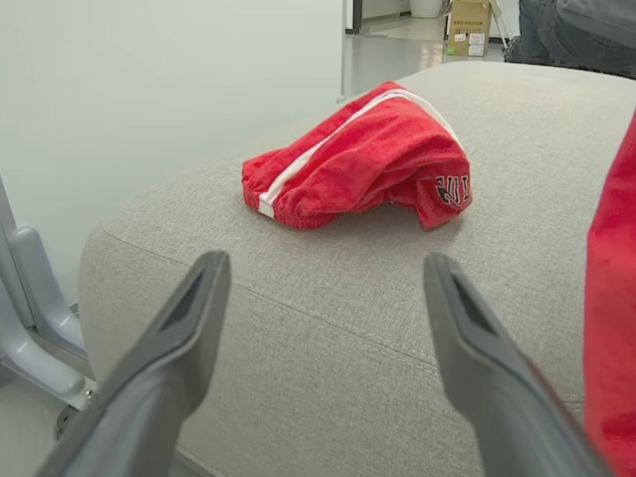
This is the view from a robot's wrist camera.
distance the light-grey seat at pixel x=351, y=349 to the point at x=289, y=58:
37 inches
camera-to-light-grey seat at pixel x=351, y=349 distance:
14 inches
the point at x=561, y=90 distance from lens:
34 inches
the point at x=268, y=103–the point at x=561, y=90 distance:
24 inches
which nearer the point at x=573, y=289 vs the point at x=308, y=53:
The point at x=573, y=289
